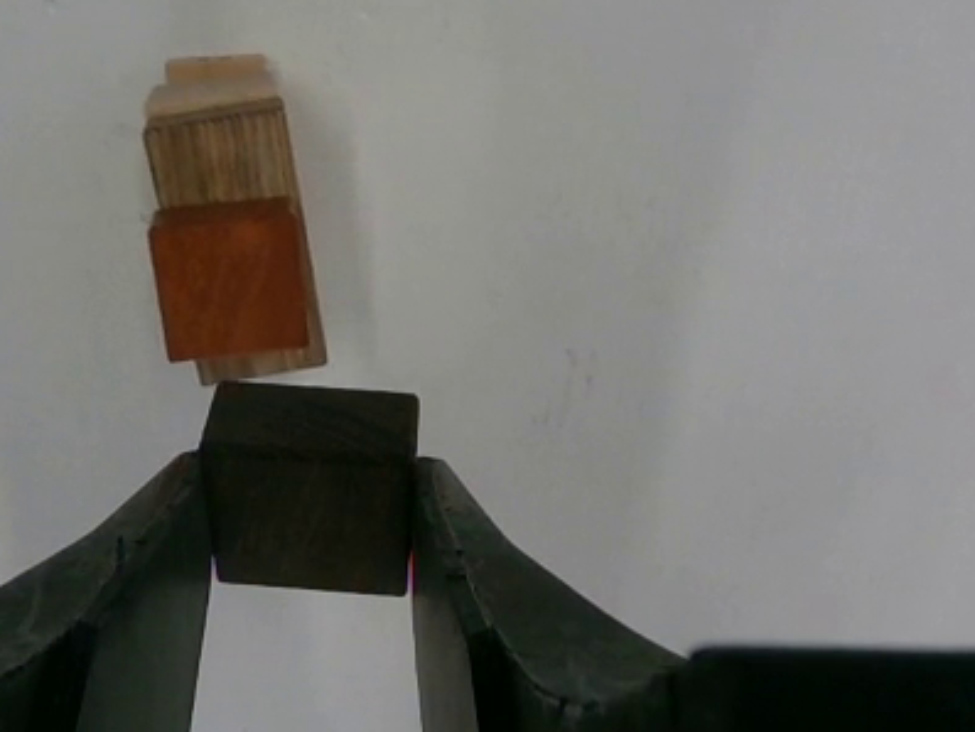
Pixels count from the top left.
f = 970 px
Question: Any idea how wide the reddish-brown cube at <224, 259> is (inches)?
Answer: Close to 1 in.

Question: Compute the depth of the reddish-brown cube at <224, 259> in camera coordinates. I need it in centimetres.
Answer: Depth: 19 cm.

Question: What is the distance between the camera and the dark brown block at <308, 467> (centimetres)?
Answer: Roughly 13 cm.

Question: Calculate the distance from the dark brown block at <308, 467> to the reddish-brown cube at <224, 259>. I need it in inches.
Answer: I'd say 3 in.

